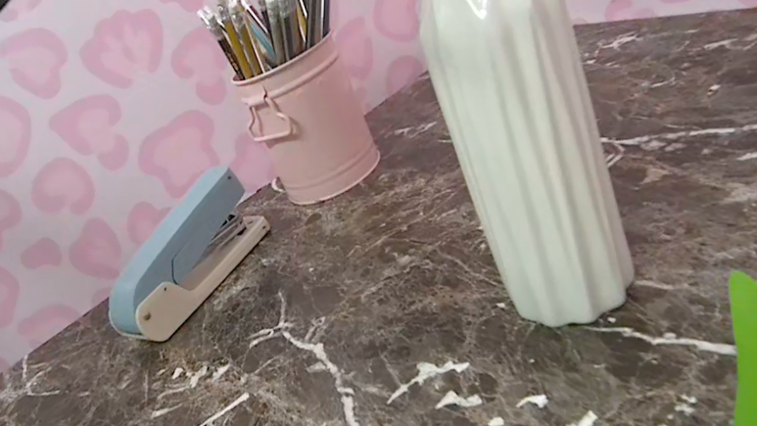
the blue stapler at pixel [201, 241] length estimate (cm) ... 14.4
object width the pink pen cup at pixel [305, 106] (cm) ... 8.6
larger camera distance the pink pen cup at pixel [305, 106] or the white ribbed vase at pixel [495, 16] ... pink pen cup
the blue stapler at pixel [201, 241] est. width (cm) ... 6.2
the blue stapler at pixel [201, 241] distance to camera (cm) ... 51.6
